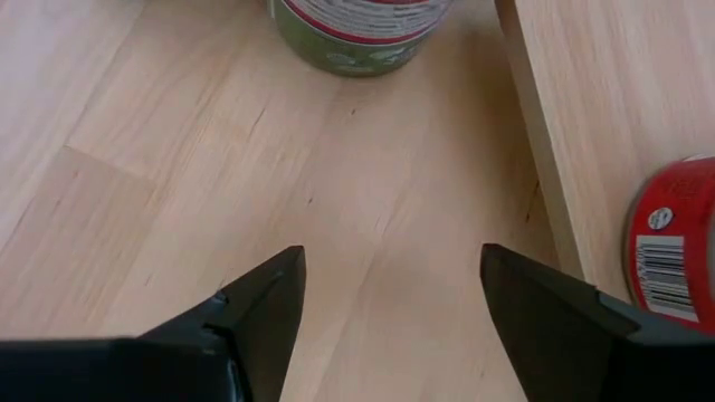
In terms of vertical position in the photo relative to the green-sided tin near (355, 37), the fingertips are further down.
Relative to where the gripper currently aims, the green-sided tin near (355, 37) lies 1.0 cm left and 6.5 cm up.
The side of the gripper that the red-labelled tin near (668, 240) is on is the right.
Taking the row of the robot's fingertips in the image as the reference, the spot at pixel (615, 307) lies below it.
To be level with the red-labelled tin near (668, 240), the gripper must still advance 1.6 cm.
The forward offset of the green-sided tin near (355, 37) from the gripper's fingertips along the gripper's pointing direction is 5.2 cm.
